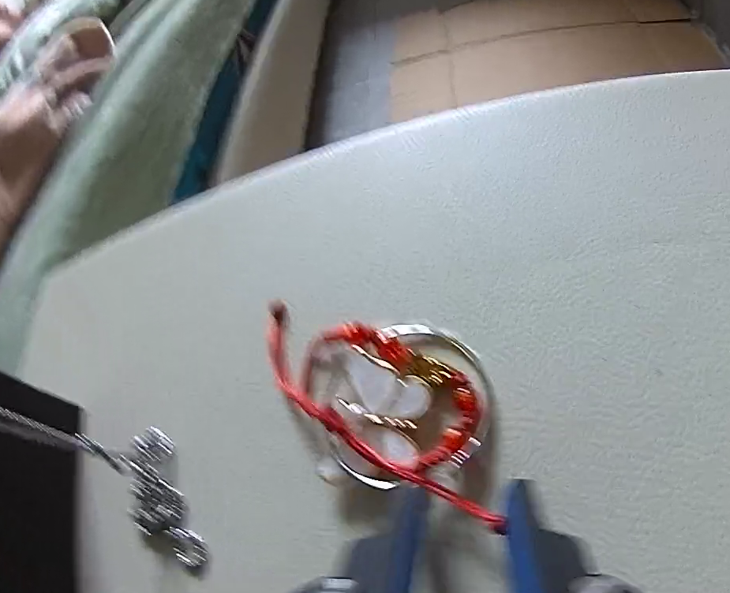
**Question:** depth check: the spot at pixel (533, 117) vs the spot at pixel (666, 226), which is farther
**Answer:** spot at pixel (533, 117)

**Question:** Check whether the distance from the camera to the spot at pixel (622, 352) exceeds 20 cm. (Y/N)
**Answer:** N

**Question:** Has the spot at pixel (139, 553) got more than 35 cm of space between it and the camera? (Y/N)
**Answer:** N

**Question:** At what distance from the camera does the spot at pixel (584, 175) appear? Measure in cm. Digits only.
**Answer:** 15.1

